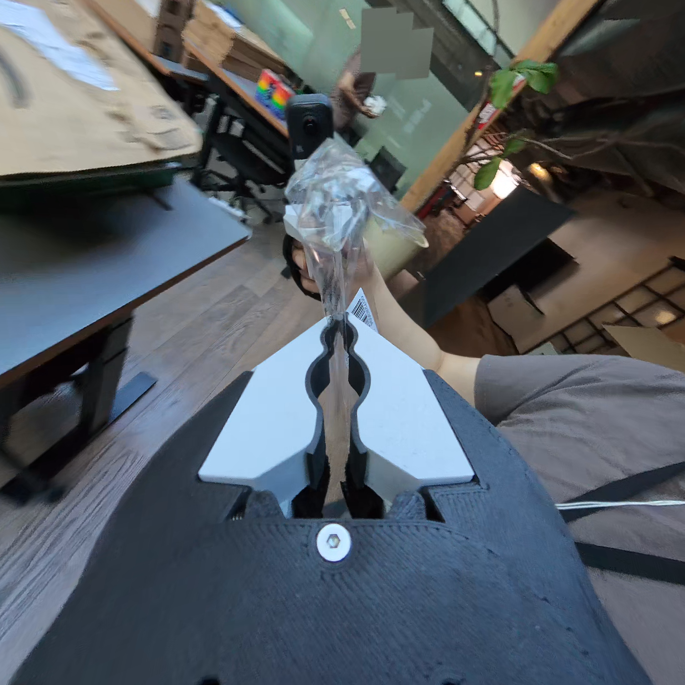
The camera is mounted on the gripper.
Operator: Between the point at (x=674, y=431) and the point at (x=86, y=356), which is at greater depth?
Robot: the point at (x=86, y=356)
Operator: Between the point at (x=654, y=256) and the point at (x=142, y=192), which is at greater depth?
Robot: the point at (x=654, y=256)
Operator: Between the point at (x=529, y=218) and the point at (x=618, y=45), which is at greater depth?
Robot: the point at (x=529, y=218)
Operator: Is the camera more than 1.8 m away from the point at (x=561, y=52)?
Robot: yes
